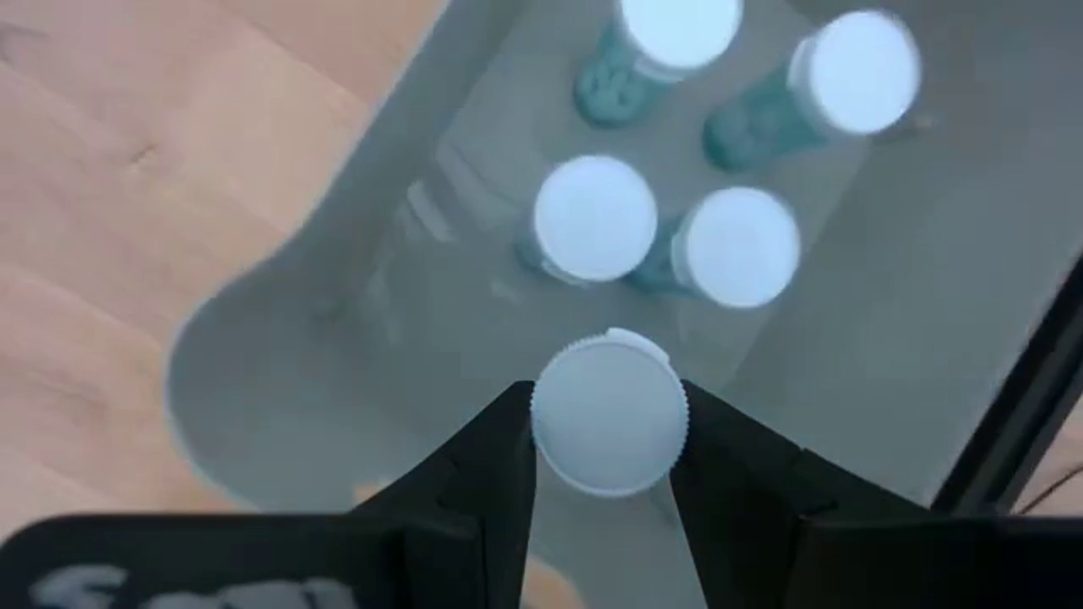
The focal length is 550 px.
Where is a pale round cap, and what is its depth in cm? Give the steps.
Pixel: (738, 242)
Endpoints: (699, 205), (783, 289)
Apparent size = √((783 − 699)² + (289 − 205)²) = 119 px
Real size ≈ 2.6 cm
Depth = focal length × real size ÷ apparent size = 550 × 2.6 ÷ 119 = 12.0 cm
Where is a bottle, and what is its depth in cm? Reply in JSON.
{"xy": [836, 93], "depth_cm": 11.9}
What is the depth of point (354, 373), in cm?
16.9
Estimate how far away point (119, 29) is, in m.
0.154
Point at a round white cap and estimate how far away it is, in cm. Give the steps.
Pixel: (611, 403)
Endpoints: (580, 340), (637, 491)
Apparent size = √((637 − 580)² + (491 − 340)²) = 161 px
Real size ≈ 2.6 cm
Depth = focal length × real size ÷ apparent size = 550 × 2.6 ÷ 161 = 8.9 cm
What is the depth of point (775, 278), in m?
0.119
